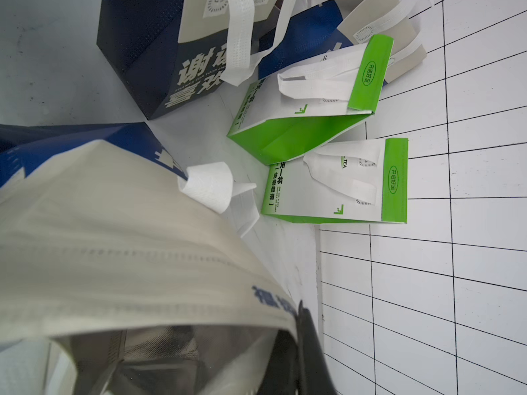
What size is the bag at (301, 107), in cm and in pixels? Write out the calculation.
Real span ~ 26.7 cm
Edge pixels: (232, 139), (386, 69)
Apparent span = sqrt((386 - 232)**2 + (139 - 69)**2) = 169 px
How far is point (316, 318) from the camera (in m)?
0.586
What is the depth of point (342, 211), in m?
0.347
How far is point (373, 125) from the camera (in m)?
0.514
